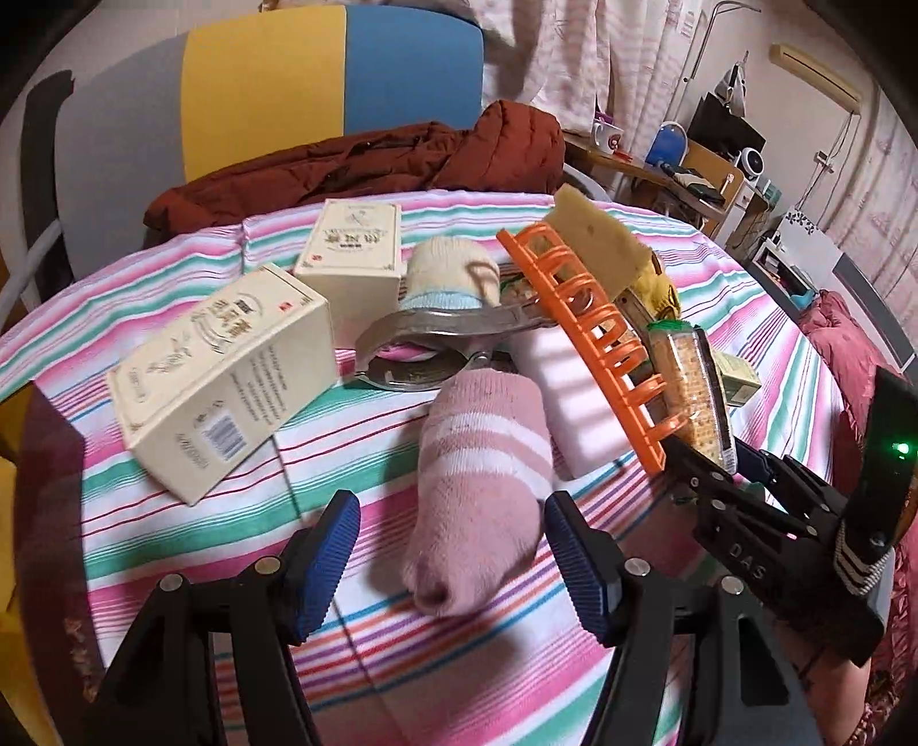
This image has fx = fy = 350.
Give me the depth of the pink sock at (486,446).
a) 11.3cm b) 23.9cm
a)
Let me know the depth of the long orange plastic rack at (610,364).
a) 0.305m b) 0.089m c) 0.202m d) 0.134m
d)
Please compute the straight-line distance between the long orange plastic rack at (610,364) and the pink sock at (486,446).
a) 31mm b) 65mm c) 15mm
b)
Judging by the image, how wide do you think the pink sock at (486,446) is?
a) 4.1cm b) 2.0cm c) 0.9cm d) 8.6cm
a)
